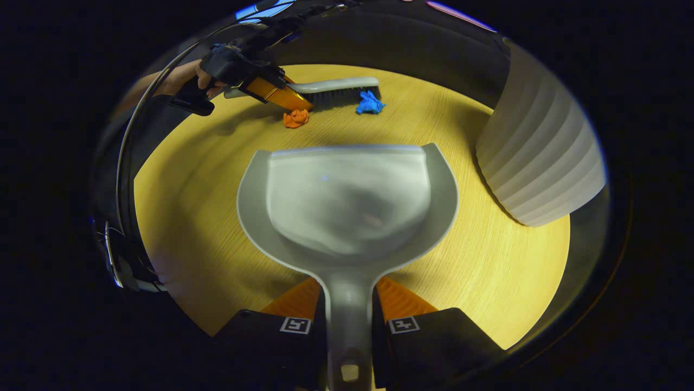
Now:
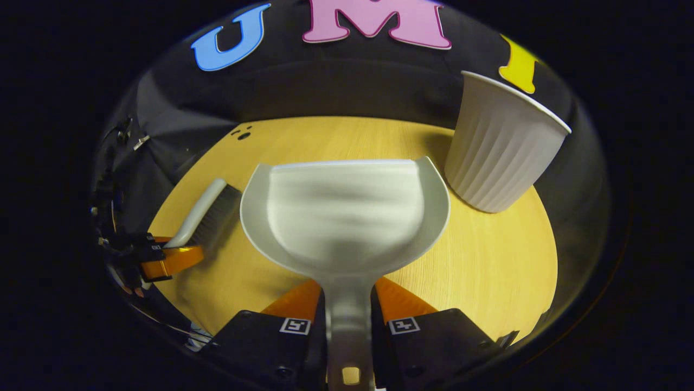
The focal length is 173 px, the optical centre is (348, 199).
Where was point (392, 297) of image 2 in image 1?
on the gripper
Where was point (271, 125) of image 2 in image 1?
[363, 70]
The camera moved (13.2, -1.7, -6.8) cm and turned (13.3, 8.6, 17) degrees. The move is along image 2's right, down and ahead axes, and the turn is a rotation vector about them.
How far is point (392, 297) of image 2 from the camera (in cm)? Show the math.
In image 1: it moves with the camera, so can't triangulate
Estimated depth ≈ 10.2 cm
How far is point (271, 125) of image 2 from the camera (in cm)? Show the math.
In image 1: (363, 70)
Lens distortion: too large to triangulate
Estimated depth ≈ 49.4 cm
